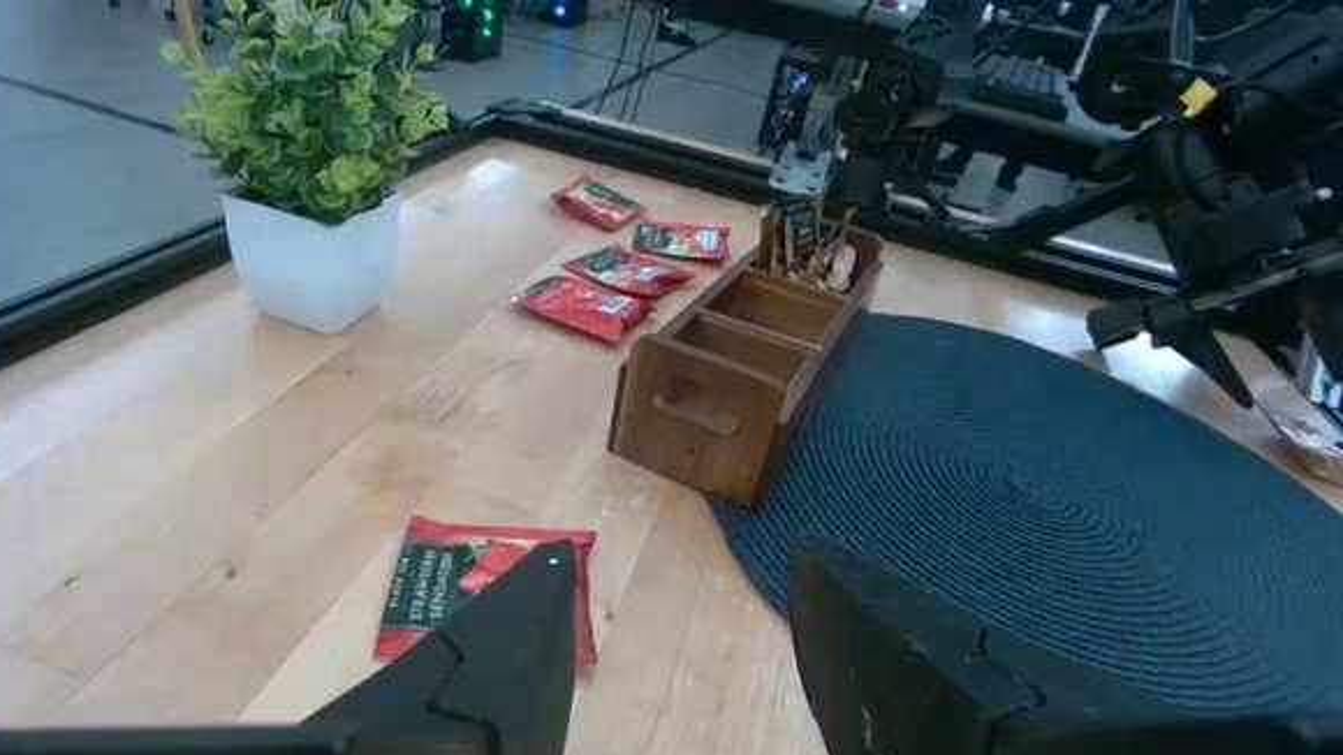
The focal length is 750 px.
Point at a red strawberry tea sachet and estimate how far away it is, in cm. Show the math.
Pixel: (635, 274)
Endpoints: (581, 255), (676, 286)
Size in pixels = √((676 - 581)² + (286 - 255)²) = 100 px
True size ≈ 7.2 cm
Depth = focal length · true size / size in pixels = 750 · 7.2 / 100 = 54.0 cm
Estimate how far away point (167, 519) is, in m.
0.292
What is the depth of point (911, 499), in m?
0.371
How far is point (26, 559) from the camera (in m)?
0.267
